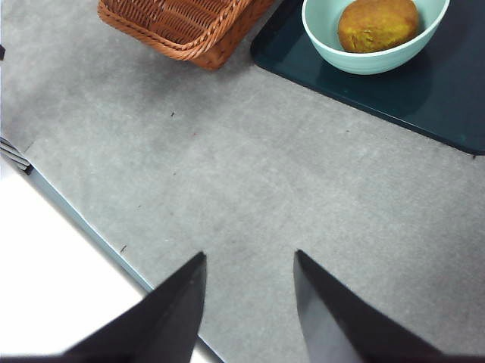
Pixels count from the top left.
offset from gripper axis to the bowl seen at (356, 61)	right 9.2cm; up 6.1cm
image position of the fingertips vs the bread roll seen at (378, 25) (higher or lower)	lower
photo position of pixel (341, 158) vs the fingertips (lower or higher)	higher
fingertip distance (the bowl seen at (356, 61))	23.3cm
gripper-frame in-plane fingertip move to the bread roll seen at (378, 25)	right 11.3cm; up 9.0cm
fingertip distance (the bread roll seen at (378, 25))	26.7cm
